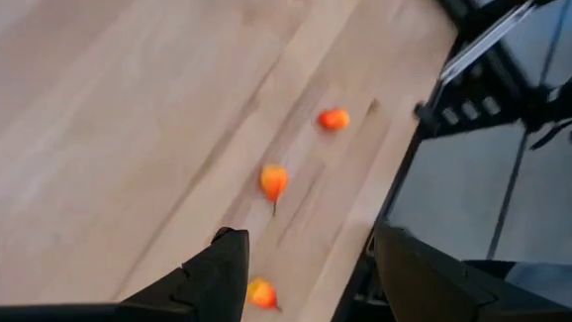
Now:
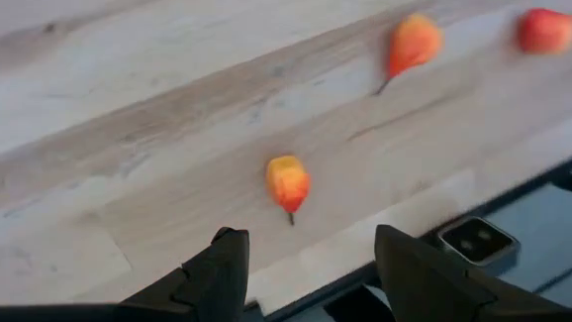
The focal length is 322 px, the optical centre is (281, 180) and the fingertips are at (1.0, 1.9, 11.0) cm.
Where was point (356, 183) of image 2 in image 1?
[300, 261]
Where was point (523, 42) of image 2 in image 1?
[328, 129]
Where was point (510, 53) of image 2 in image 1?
[328, 136]
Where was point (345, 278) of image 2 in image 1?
[336, 314]
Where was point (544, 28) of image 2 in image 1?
[331, 120]
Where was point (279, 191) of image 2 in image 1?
[260, 304]
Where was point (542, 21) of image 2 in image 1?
[327, 118]
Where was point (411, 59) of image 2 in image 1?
[277, 191]
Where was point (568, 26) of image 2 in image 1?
[341, 113]
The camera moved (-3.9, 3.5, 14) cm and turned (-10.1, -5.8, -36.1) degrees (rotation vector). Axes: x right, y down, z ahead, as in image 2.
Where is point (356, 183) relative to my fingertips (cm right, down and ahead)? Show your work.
In image 1: (300, 261)
Lens distortion: small
With the camera's turn undone = (300, 261) rotated by (10.1, 5.8, 36.1) degrees = (297, 212)
Shift in x = 297 - 356 = -59 px
Pixels from centre = 297 - 281 = 16 px
Depth = (focal length * move right - pixels from centre * move ahead) / shift = (322 * (-3.9) - 16 * 14) / (-59) = (-1255.8 - 224) / (-59) = -1479.8 / (-59) = 25.1 cm
Right of the camera = (x - centre x) * depth / focal length = (356 - 281) * 25.1 / 322 = 5.8 cm
Down from the camera = (y - centre y) * depth / focal length = (183 - 180) * 25.1 / 322 = 0.2 cm
From the fingertips = (right, down, depth) - fingertips = (5.8, 0.2, 25.1) - (1.0, 1.9, 11.0) = (4.8, -1.7, 14.1) cm
Between the fingers? no
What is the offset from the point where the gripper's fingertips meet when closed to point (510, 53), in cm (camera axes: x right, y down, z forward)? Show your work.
In image 1: (328, 136)
Lens distortion: small
With the camera's turn undone = (328, 136) rotated by (10.1, 5.8, 36.1) degrees = (398, 127)
Shift in x = 398 - 510 = -112 px
Pixels from centre = 398 - 281 = 117 px
Depth = (focal length * move right - pixels from centre * move ahead) / shift = (322 * (-3.9) - 117 * 14) / (-112) = (-1255.8 - 1638) / (-112) = -2893.8 / (-112) = 25.8 cm
Right of the camera ≈ 18.6 cm
Down from the camera ≈ -10.4 cm
From the fingertips = (right, down, depth) - fingertips = (18.6, -10.4, 25.8) - (1.0, 1.9, 11.0) = (17.6, -12.3, 14.8) cm
Between the fingers? no
